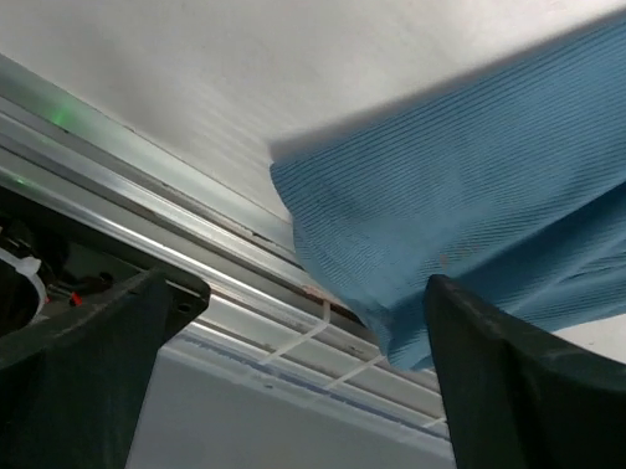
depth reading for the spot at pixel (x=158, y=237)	0.219 m.
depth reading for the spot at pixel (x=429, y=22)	0.141 m.
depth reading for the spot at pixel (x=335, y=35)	0.144 m.
